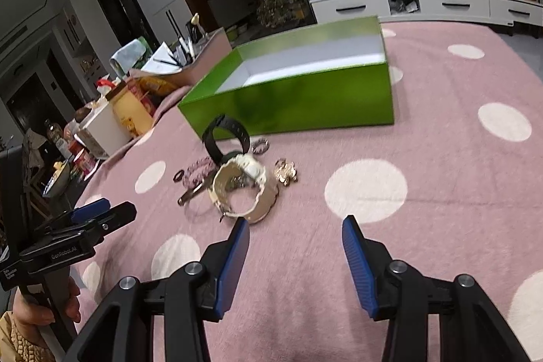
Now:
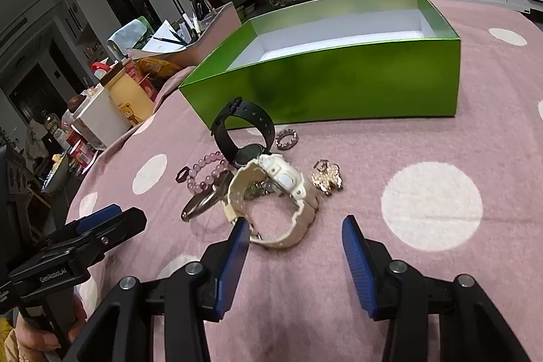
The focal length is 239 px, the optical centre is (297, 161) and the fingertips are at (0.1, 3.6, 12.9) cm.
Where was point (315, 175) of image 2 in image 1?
[276, 170]
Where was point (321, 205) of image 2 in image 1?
[281, 192]
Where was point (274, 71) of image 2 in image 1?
[254, 94]
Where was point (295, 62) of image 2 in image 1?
[271, 86]
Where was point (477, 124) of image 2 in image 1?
[413, 128]
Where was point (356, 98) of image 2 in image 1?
[313, 113]
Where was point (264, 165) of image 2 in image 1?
[238, 161]
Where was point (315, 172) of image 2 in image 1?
[276, 168]
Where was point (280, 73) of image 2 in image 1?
[259, 95]
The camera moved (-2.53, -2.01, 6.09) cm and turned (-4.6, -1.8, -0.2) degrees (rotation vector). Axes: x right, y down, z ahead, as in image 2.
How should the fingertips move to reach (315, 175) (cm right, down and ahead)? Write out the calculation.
Match in image 1: (276, 170)
Lens distortion: small
Corrected for the turn = (276, 170) rotated by (4.6, 1.8, 0.2) degrees = (284, 151)
Disparity in x = 284 − 315 = -31 px
Pixels from centre = 284 − 297 = -13 px
Depth = (focal length × move right − pixels from centre × move ahead) / disparity = (239 × (-2.53) − (-13) × 6.09) / (-31) = (-604.67 − (-79.17)) / (-31) = -525.5 / (-31) = 17.0 cm
Right of the camera = (x − centre x) × depth / focal length = (315 − 297) × 17.0 / 239 = 1.3 cm
Down from the camera = (y − centre y) × depth / focal length = (175 − 161) × 17.0 / 239 = 1.0 cm
Offset = (right, down, depth) − fingertips = (1.3, 1.0, 17.0) − (0.1, 3.6, 12.9) = (1.2, -2.6, 4.1) cm
If I closed now, would that point be between the fingertips? no
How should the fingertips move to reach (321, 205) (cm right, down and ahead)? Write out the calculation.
Match in image 1: (281, 192)
Lens distortion: small
Corrected for the turn = (281, 192) rotated by (4.6, 1.8, 0.2) degrees = (289, 173)
Disparity in x = 289 − 321 = -32 px
Pixels from centre = 289 − 297 = -8 px
Depth = (focal length × move right − pixels from centre × move ahead) / disparity = (239 × (-2.53) − (-8) × 6.09) / (-32) = (-604.67 − (-48.72)) / (-32) = -555.95 / (-32) = 17.4 cm
Right of the camera = (x − centre x) × depth / focal length = (321 − 297) × 17.4 / 239 = 1.7 cm
Down from the camera = (y − centre y) × depth / focal length = (205 − 161) × 17.4 / 239 = 3.2 cm
Offset = (right, down, depth) − fingertips = (1.7, 3.2, 17.4) − (0.1, 3.6, 12.9) = (1.6, -0.4, 4.5) cm
If I closed now, would that point be between the fingertips? no
